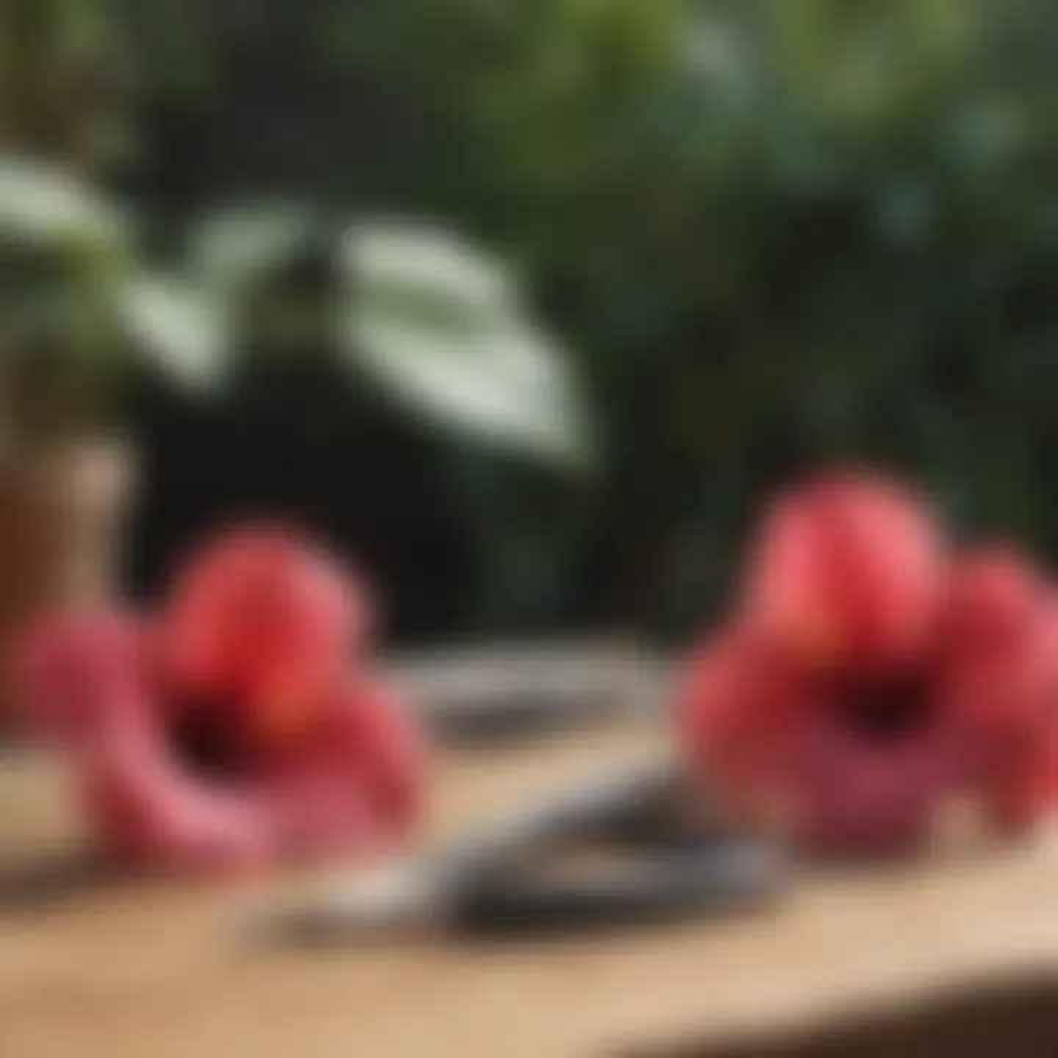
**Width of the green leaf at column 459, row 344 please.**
0.06 metres

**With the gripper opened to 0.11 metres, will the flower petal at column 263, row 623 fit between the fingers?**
Yes

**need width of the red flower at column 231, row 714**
0.12 metres

